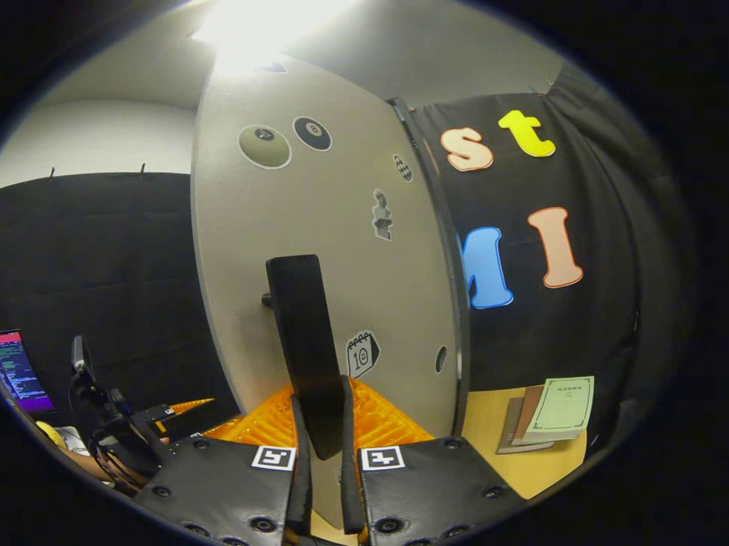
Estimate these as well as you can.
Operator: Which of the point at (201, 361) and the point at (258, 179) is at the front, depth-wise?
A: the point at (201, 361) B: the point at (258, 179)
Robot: B
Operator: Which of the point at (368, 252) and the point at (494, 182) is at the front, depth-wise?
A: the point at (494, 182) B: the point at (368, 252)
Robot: B
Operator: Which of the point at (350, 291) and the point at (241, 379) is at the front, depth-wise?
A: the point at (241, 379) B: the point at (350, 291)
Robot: A
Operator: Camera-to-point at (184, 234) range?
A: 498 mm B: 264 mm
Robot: A
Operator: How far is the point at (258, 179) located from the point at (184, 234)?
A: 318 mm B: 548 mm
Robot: B
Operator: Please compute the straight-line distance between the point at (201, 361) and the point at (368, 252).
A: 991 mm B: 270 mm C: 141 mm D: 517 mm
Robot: D
